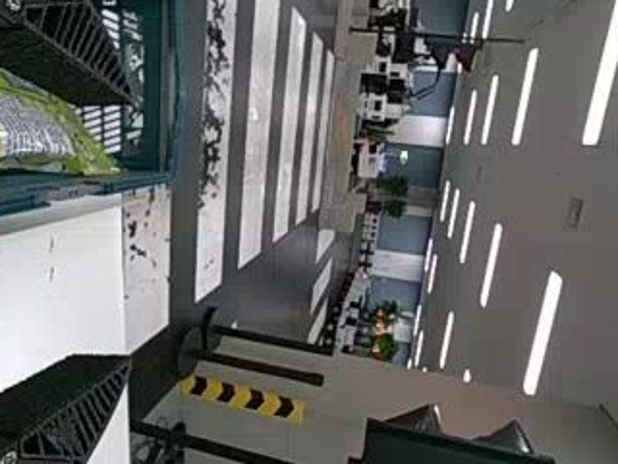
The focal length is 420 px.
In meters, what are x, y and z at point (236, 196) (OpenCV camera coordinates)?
(-0.541, -0.266, 3.098)

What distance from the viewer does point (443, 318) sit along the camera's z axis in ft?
30.557

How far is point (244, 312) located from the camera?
365.2cm

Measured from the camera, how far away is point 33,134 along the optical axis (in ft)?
1.038

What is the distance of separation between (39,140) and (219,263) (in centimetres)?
268.7

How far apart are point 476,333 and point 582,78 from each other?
153.56 inches

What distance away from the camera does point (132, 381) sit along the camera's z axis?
81.38 inches

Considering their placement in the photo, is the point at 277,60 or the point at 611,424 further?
the point at 277,60

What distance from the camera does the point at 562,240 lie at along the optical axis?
152.91 inches

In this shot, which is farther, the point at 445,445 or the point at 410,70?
the point at 410,70

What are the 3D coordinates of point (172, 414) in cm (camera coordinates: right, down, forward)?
(-84.9, 113.8, 256.8)

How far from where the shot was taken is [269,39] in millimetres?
3276

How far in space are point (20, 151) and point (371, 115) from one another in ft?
29.306

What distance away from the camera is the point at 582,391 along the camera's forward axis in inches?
122.75

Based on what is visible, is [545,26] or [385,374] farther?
[545,26]

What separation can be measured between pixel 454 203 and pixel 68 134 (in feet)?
35.688

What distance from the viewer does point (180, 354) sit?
251.7 cm

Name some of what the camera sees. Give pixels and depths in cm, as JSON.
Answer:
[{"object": "green bag", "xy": [6, 120], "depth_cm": 29.7}]
